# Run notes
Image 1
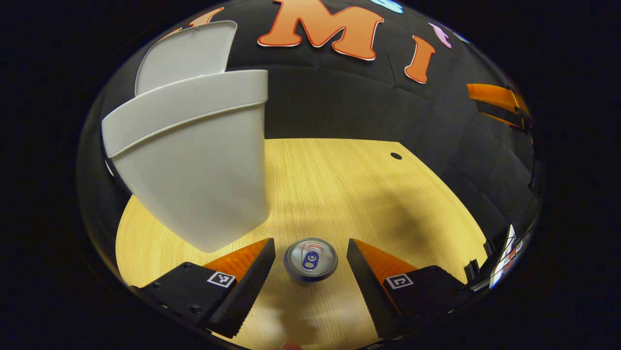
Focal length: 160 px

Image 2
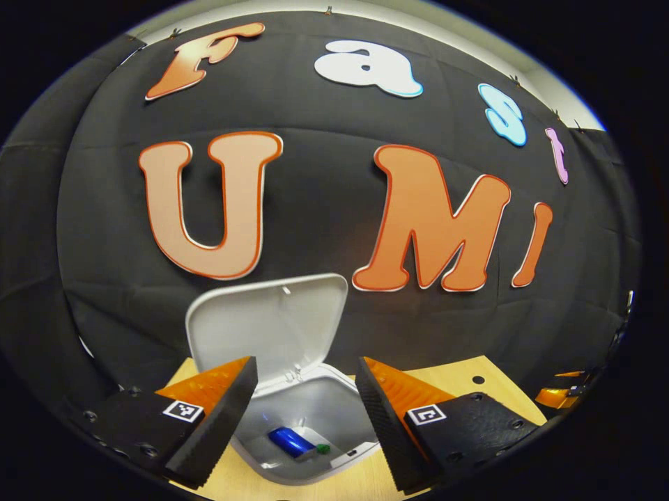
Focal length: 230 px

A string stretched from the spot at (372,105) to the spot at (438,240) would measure 0.337 m.
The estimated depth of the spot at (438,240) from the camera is 0.430 m.
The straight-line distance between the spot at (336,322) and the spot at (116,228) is 0.529 m.
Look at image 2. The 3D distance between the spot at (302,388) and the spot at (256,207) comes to 0.383 m.
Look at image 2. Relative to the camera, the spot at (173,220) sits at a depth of 0.359 m.
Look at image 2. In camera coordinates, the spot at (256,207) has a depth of 0.367 m.
